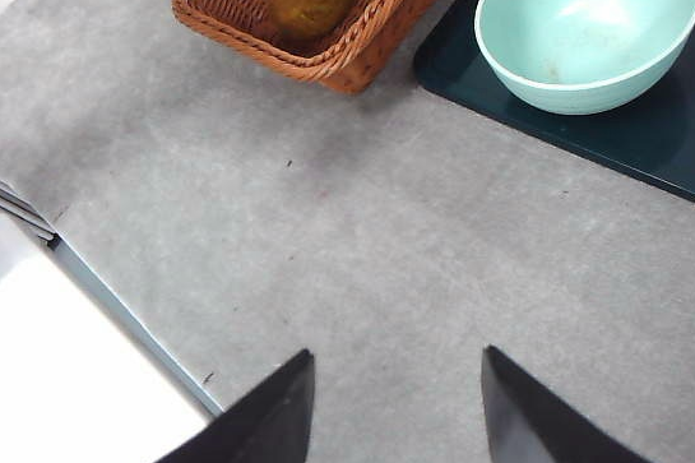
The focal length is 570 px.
Query: L/R offset to the basket at x=347, y=59 from the tips (cm)?
Result: left: 3.0
Query: Compute the lateral displacement of the bowl at x=588, y=14 from the center of the fingertips. (in cm)
Result: right: 12.4
Query: Given the gripper's current pointing direction, how far ahead of the fingertips is the bowl at x=588, y=14 (cm)?
Result: 29.3
